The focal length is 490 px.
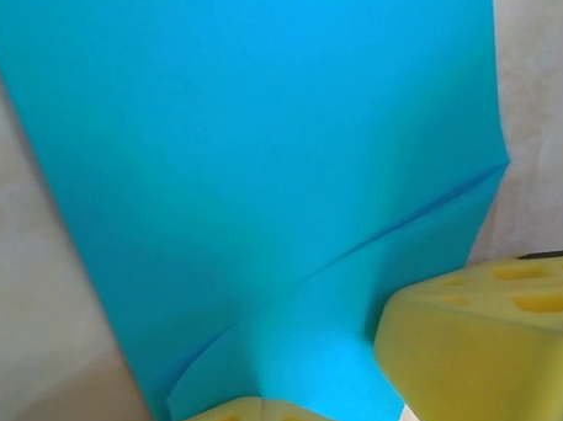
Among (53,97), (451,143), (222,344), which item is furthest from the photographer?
(451,143)

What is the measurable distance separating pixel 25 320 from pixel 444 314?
0.219ft

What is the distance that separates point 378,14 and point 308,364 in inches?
2.63

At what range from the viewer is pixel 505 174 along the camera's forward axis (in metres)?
0.12

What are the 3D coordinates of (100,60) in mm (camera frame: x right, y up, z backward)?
(-24, 20, -64)

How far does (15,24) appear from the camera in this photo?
57mm

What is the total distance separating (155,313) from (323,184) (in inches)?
1.46

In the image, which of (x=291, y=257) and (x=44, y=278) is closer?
(x=44, y=278)

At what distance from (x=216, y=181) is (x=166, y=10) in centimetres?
2.5

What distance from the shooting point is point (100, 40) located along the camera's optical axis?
0.207 feet

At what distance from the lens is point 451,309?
0.272 feet

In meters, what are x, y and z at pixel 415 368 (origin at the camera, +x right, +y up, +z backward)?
(0.025, -0.030, -0.090)

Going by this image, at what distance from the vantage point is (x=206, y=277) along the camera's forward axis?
0.08 meters

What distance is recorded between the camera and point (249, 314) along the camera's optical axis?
0.280 ft

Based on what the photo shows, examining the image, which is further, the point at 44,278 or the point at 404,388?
the point at 404,388

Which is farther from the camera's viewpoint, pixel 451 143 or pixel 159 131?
pixel 451 143

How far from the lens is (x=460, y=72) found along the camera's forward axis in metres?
0.10

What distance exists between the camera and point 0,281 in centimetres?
6.2

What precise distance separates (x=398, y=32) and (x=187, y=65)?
42mm

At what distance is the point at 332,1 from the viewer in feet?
0.27

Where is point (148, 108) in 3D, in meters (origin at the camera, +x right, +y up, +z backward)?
(-0.019, 0.014, -0.069)

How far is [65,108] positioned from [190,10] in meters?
0.02

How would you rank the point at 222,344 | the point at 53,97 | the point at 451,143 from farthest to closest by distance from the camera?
1. the point at 451,143
2. the point at 222,344
3. the point at 53,97
